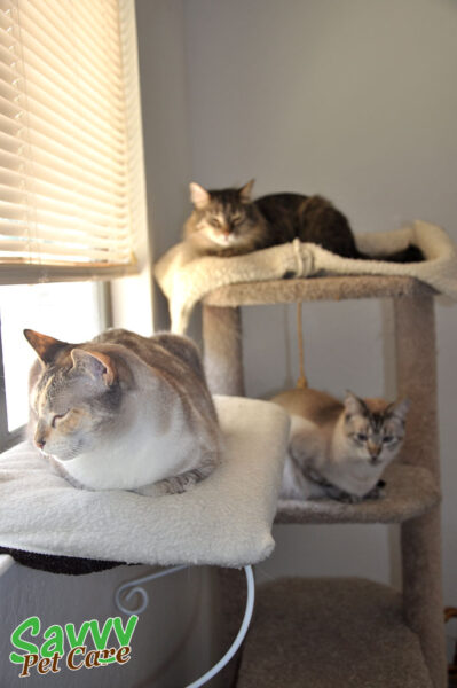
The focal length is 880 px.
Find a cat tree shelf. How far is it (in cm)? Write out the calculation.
Position in the image: (313, 289)
Edges: (205, 298), (430, 287)
Apparent size = √((430 - 205)² + (298 - 287)²) = 225 px
Physical size ≈ 40.3 cm
Depth = focal length · physical size / apparent size = 880 · 40.3 / 225 = 157.6 cm
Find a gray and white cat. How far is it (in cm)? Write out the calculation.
Position in the image: (125, 412)
Edges: (31, 375), (219, 448)
Apparent size = √((219 - 31)² + (448 - 375)²) = 202 px
Physical size ≈ 24.9 cm
Depth = focal length · physical size / apparent size = 880 · 24.9 / 202 = 108.5 cm
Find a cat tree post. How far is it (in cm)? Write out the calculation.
Position in the image: (428, 459)
Edges: (415, 294), (435, 686)
Apparent size = √((435 - 415)² + (686 - 294)²) = 393 px
Physical size ≈ 74.4 cm
Depth = focal length · physical size / apparent size = 880 · 74.4 / 393 = 166.6 cm
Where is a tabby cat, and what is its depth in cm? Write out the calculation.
Position in the image: (269, 224)
Edges: (191, 215), (418, 249)
Apparent size = √((418 - 191)² + (249 - 215)²) = 230 px
Physical size ≈ 46.9 cm
Depth = focal length · physical size / apparent size = 880 · 46.9 / 230 = 179.4 cm
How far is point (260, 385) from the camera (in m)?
2.16
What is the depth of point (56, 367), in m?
1.06
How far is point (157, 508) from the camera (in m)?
1.07
